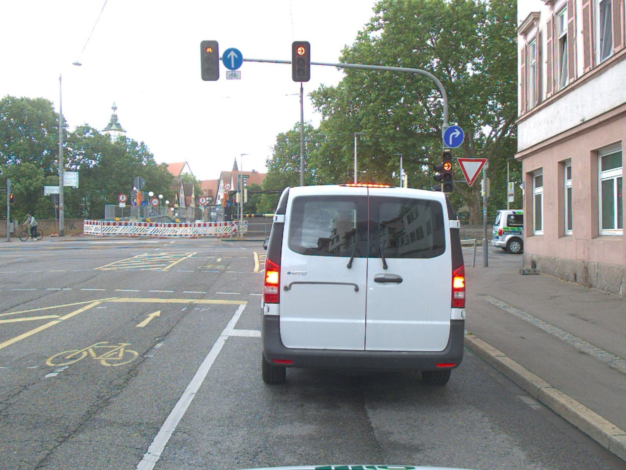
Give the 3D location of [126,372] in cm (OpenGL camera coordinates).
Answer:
(-193, -135, -661)

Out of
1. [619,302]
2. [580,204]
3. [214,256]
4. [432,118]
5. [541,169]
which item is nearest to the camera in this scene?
[619,302]

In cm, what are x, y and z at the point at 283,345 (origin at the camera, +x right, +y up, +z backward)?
(-25, -89, -537)

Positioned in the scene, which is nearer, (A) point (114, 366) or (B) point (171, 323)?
(A) point (114, 366)

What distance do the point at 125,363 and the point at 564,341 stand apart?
5.50 metres

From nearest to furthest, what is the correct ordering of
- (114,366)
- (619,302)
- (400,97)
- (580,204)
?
(114,366) → (619,302) → (580,204) → (400,97)

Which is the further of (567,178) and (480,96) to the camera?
(480,96)

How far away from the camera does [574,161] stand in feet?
49.1

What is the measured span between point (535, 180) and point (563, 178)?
282cm

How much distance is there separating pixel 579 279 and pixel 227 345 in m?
9.87

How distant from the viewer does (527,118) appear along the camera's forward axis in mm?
18629

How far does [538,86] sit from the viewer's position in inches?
678

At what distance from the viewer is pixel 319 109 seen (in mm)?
44841

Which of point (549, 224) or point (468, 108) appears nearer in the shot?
point (549, 224)

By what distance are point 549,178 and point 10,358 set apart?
13.8m

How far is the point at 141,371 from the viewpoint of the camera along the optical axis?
261 inches

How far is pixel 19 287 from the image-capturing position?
45.9 feet

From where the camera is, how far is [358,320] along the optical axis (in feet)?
17.9

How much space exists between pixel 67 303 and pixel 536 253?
12.7 meters

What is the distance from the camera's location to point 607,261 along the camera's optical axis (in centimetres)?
1309

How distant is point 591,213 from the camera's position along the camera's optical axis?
13963 mm

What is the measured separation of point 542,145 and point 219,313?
10588 millimetres

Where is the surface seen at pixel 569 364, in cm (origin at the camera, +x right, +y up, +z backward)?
(278, -134, -679)
